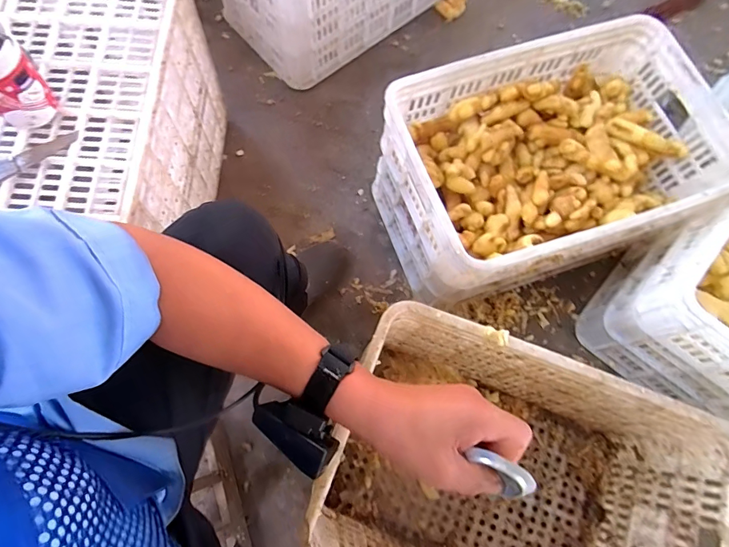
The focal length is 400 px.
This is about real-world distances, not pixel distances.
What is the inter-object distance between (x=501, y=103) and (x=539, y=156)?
0.415 feet

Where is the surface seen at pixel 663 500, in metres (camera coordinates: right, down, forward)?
(0.453, 0.349, 0.633)

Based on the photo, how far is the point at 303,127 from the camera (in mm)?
990

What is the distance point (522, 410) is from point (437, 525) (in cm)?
27.1

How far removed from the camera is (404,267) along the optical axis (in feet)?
2.911

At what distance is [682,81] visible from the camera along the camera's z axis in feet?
2.473

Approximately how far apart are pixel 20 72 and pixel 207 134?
1.211 ft

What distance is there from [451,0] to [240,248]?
1.066 metres

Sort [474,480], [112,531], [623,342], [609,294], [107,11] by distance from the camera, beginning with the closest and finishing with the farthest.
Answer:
[112,531], [474,480], [107,11], [623,342], [609,294]

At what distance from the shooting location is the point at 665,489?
2.096ft

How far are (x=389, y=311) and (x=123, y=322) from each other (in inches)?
14.13

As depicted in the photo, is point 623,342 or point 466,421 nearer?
point 466,421

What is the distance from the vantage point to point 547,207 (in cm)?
75.6

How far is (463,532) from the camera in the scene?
72.4cm

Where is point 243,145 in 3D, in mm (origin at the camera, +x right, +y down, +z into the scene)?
(-295, -304, 964)

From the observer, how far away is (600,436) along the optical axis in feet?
2.614

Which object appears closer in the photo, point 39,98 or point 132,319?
point 132,319

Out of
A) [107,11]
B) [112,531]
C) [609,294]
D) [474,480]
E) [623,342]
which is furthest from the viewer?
[609,294]

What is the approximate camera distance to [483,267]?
0.594 m

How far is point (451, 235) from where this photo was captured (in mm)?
607

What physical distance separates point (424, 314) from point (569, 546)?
1.805 feet

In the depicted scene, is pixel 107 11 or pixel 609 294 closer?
pixel 107 11

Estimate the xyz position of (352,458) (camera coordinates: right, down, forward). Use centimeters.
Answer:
(-2.6, 35.2, 74.1)
